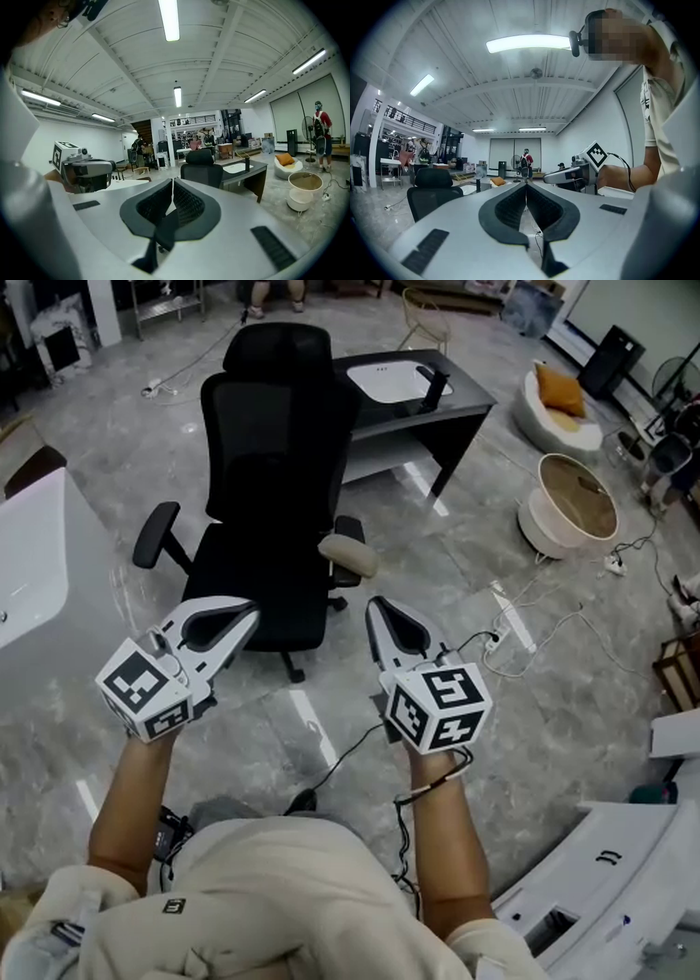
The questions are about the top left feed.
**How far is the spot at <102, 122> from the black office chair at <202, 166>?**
530 cm.

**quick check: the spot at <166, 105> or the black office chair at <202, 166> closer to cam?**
The black office chair at <202, 166>.

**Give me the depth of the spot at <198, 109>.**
414 cm.

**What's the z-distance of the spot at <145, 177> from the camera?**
193 cm.

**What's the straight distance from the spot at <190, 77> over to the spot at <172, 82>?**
54 cm.

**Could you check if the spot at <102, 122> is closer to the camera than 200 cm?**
No.

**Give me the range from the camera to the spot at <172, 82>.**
216 cm.

